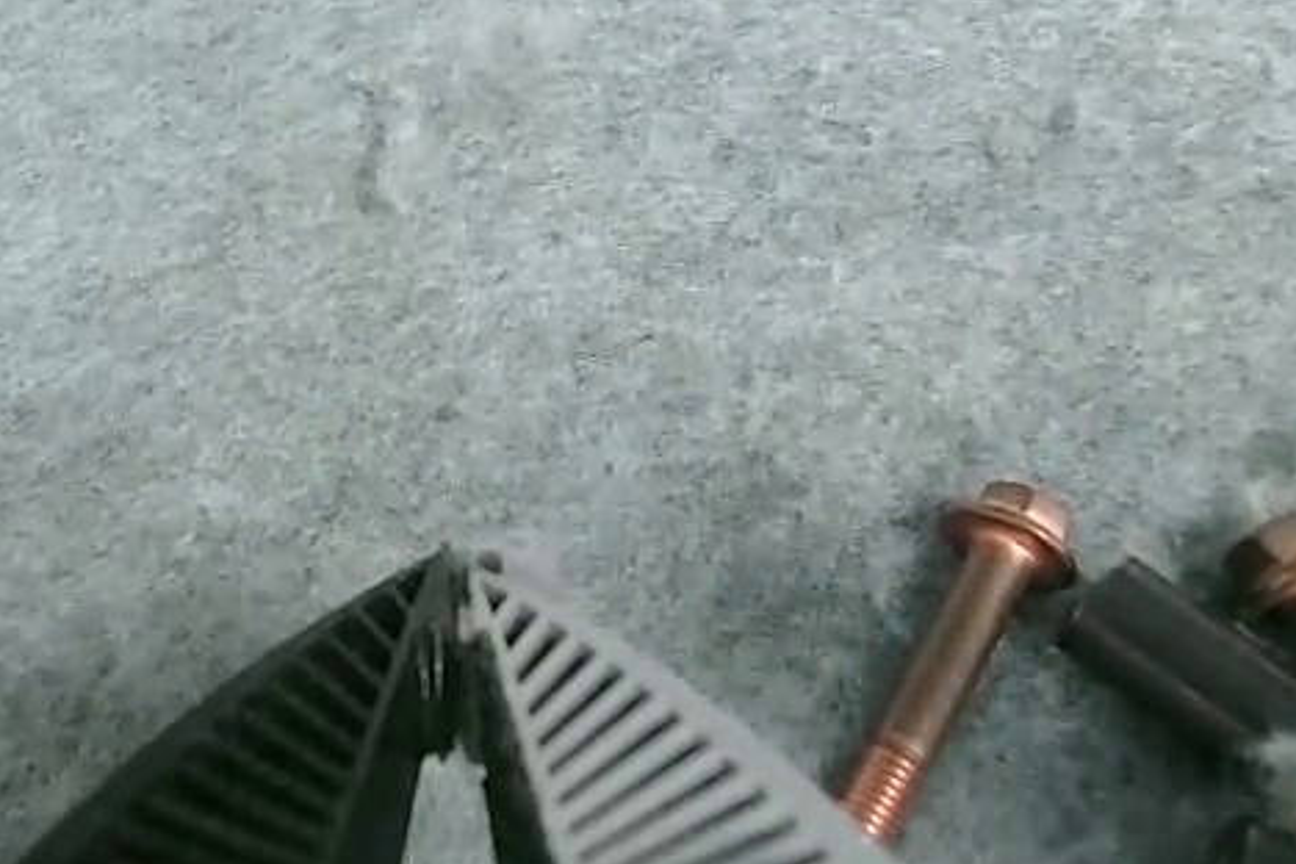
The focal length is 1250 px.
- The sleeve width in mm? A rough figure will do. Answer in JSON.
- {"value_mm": 15}
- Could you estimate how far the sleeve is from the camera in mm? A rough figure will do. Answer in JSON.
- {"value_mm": 171}
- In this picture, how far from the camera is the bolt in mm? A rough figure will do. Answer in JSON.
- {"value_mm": 181}
